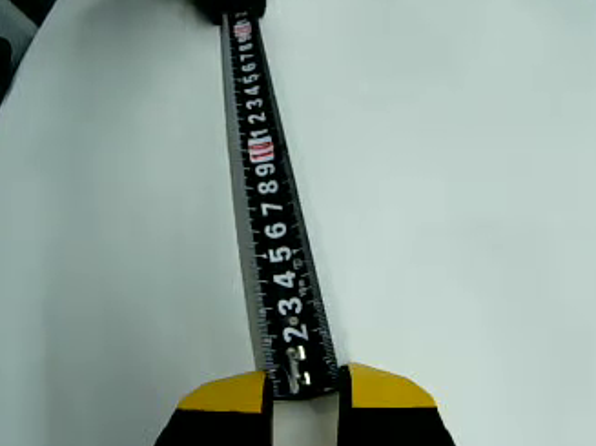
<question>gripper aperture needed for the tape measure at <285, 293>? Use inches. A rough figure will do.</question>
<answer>about 1 inch</answer>
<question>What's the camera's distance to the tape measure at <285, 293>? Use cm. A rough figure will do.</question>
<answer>about 13 centimeters</answer>
